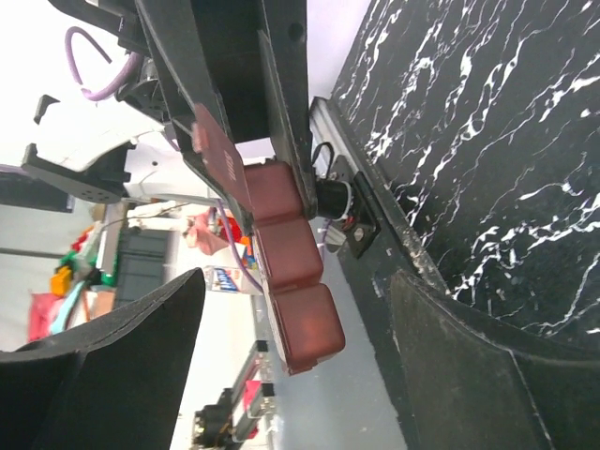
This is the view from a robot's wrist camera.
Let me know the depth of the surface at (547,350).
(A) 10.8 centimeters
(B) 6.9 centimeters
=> B
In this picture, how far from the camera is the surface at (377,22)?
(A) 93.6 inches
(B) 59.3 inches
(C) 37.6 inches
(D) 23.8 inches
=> D
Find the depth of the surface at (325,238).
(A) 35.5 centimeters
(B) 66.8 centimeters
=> B
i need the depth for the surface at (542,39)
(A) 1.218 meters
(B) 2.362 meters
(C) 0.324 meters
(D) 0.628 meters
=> C
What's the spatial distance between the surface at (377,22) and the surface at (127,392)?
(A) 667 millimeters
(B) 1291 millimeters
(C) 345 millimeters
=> A
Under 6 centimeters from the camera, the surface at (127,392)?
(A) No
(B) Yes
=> A
